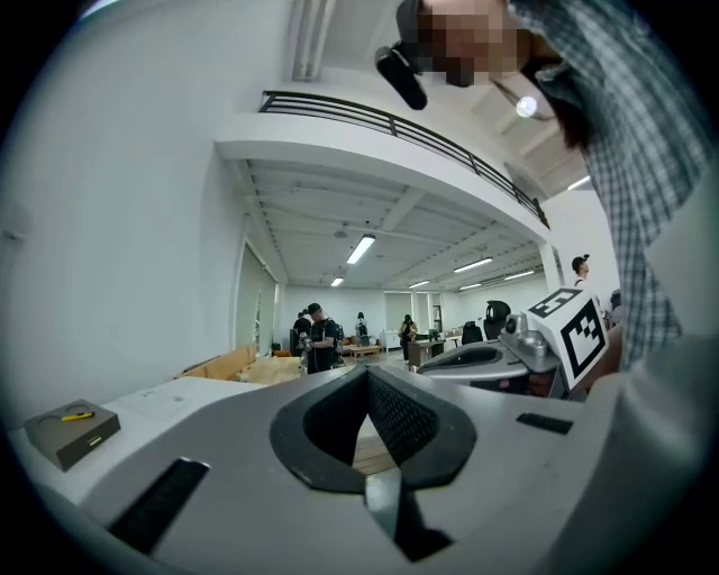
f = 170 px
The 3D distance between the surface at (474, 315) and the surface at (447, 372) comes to 5.66 metres.
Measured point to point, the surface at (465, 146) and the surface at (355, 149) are 2.83 metres apart.
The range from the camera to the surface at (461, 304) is 4.87 metres.
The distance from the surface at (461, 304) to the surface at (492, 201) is 3.82 metres.
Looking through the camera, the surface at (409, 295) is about 5.22 metres away.
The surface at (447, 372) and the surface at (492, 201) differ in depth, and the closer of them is the surface at (447, 372).
